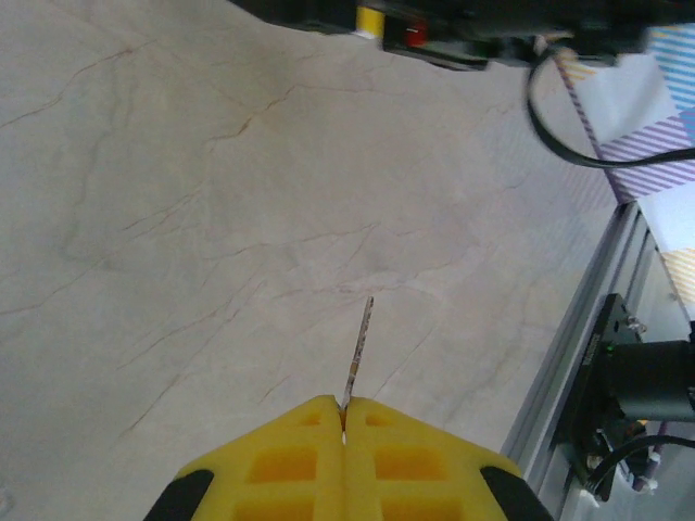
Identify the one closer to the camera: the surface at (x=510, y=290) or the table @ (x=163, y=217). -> The table @ (x=163, y=217).
